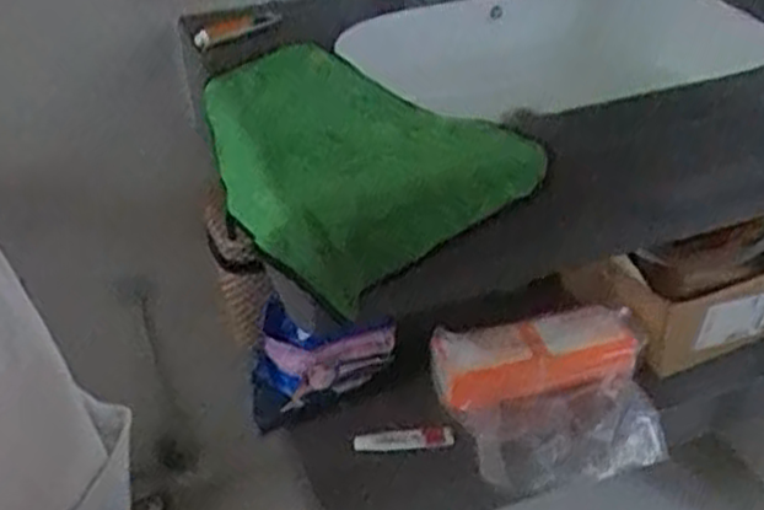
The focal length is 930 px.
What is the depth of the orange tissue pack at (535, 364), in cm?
121.4
